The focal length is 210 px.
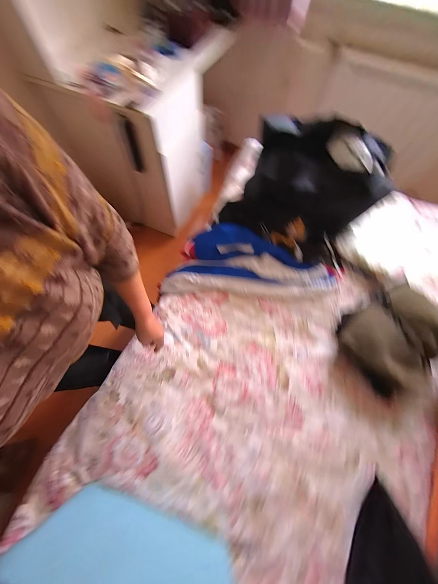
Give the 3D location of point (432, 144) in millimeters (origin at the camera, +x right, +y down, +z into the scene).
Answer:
(1286, -888, 1245)

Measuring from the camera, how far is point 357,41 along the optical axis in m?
1.013

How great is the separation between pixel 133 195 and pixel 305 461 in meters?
1.442

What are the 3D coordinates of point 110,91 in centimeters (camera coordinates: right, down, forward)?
(-41.9, -77.4, 79.6)

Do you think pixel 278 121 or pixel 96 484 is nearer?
pixel 96 484

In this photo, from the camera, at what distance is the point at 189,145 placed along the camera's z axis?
106.1 centimetres

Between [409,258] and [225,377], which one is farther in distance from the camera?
[409,258]

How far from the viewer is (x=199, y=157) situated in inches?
49.93

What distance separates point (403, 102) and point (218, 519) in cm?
206.7

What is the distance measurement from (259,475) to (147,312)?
1.930 ft

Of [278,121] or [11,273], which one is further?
[278,121]

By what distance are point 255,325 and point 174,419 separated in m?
0.411

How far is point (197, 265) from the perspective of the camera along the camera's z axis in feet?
2.719

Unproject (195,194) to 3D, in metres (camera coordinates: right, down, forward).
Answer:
(-0.155, -0.642, 1.358)

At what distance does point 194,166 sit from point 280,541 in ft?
5.278

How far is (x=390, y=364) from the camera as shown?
657 mm

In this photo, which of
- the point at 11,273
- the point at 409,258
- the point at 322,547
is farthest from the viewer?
the point at 409,258

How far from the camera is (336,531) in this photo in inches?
22.65

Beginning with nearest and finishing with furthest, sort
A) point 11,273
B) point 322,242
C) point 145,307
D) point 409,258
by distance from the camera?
point 11,273, point 145,307, point 322,242, point 409,258

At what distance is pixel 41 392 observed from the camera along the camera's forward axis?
267 mm

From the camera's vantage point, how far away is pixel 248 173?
1.067m

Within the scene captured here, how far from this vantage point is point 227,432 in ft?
2.144

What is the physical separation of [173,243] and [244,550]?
58.55 inches
